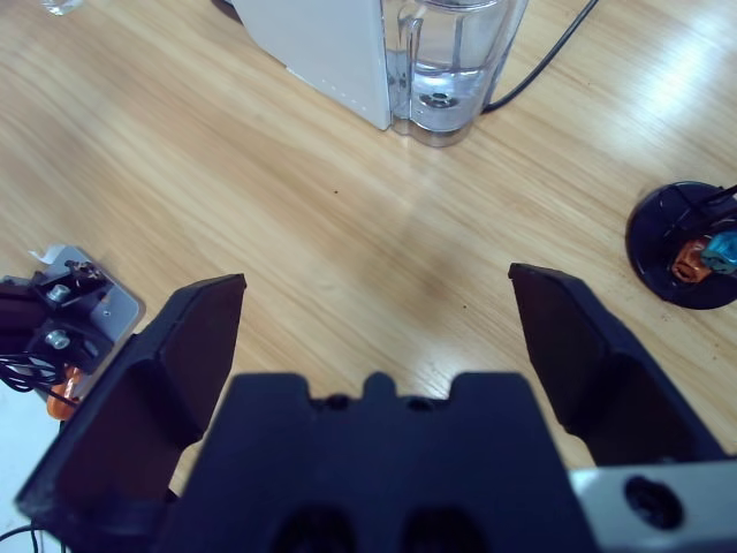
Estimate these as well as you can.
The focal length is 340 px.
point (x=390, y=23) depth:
21.3 cm
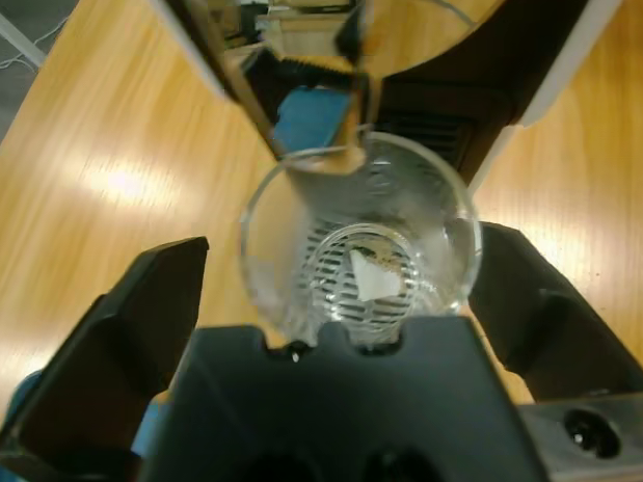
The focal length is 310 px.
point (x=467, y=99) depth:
8.3 cm
